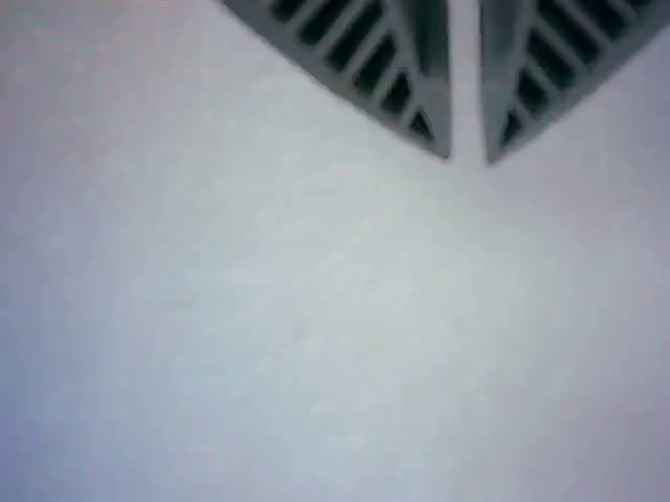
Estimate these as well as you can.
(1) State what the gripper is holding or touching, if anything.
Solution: The gripper isn't holding anything that can be seen.
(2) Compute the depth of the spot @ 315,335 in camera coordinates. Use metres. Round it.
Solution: 0.16
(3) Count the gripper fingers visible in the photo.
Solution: Two fingers.
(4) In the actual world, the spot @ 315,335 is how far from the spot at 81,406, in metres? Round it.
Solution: 0.08
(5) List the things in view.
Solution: Grey ribbed gripper fingers and a plain, pale surface are in view.
